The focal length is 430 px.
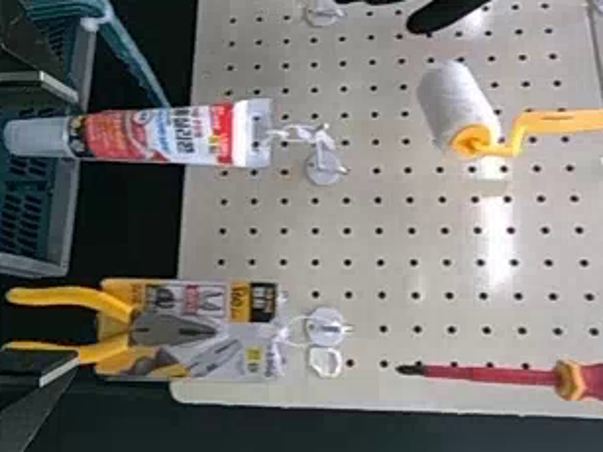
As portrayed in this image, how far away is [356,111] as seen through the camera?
16.74 inches

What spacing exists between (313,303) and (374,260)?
6.7 centimetres

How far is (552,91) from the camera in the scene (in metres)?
0.426

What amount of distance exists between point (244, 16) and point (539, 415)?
469mm

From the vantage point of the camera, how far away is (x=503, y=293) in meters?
0.382

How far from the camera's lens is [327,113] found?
0.426 meters

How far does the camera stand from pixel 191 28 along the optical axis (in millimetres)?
492

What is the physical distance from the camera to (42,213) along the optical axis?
409 millimetres

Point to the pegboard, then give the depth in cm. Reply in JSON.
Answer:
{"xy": [395, 280], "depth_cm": 38.7}

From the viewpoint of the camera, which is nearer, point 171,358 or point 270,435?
point 171,358

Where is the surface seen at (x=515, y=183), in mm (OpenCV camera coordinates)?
(195, -39, 405)

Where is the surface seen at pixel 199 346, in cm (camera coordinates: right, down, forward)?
(-7.3, 8.6, 29.9)

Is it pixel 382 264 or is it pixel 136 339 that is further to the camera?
pixel 382 264

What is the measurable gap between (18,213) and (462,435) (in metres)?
0.476

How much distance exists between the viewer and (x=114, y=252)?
1.385ft

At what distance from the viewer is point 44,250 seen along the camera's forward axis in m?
0.399

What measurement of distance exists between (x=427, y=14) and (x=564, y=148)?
0.590 ft

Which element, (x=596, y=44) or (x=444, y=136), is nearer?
(x=444, y=136)
